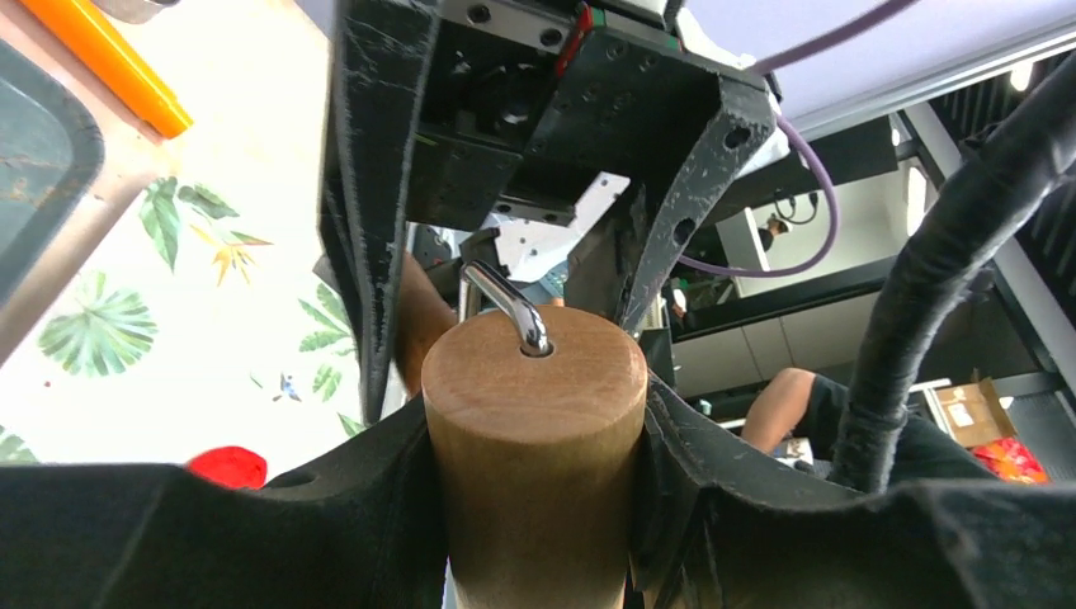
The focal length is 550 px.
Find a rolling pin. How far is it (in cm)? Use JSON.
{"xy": [533, 419], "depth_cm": 8.7}
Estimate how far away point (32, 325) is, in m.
0.324
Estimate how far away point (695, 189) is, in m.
0.167
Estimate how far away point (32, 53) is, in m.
0.370
